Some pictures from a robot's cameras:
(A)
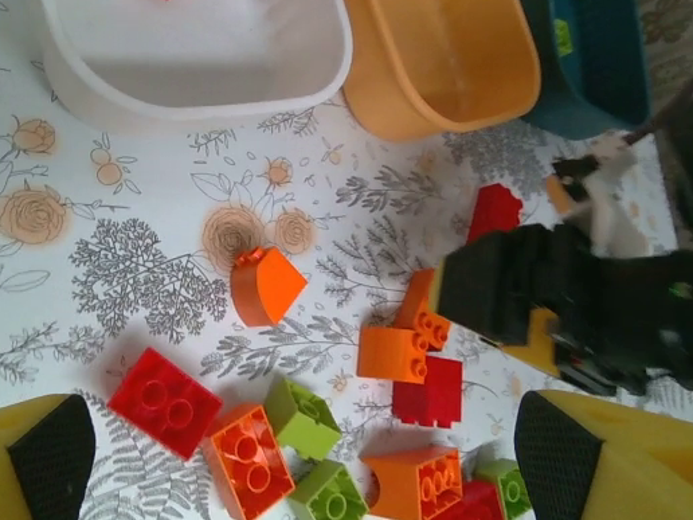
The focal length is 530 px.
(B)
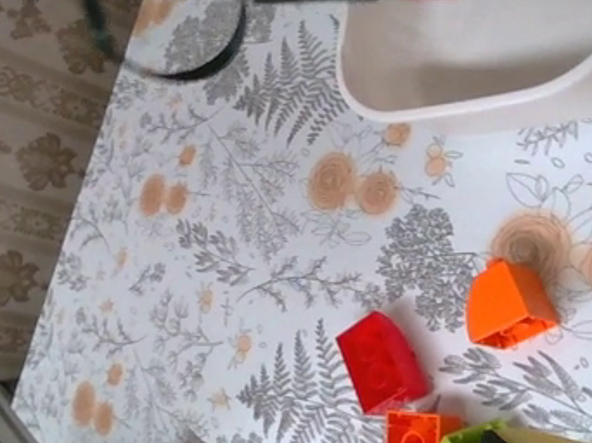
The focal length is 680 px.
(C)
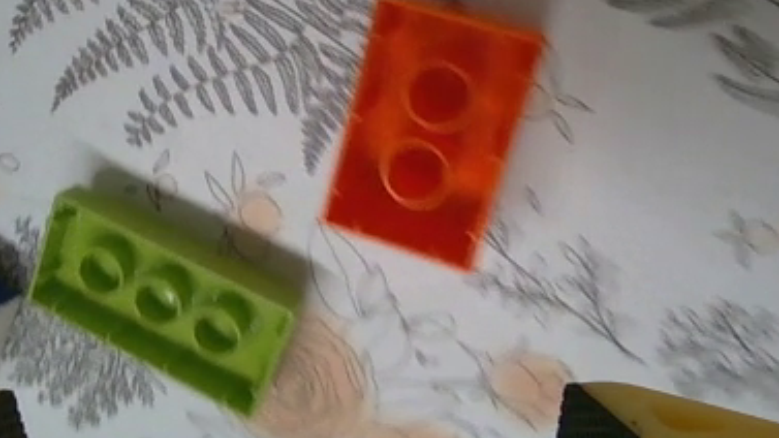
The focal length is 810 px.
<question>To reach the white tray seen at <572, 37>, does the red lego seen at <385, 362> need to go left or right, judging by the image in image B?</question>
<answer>right</answer>
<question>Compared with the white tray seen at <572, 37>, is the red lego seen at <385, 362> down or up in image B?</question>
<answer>down</answer>
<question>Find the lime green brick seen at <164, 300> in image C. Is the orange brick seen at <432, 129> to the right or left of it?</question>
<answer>right</answer>
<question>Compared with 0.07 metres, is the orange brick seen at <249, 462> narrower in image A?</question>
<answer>yes</answer>
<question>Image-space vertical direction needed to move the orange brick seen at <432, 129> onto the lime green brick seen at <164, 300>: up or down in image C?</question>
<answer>down</answer>
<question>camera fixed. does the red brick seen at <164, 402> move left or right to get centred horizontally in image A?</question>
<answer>right</answer>
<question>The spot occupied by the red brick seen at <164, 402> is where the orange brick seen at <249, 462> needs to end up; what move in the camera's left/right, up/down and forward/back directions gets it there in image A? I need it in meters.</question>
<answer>left by 0.038 metres, up by 0.037 metres and back by 0.020 metres</answer>
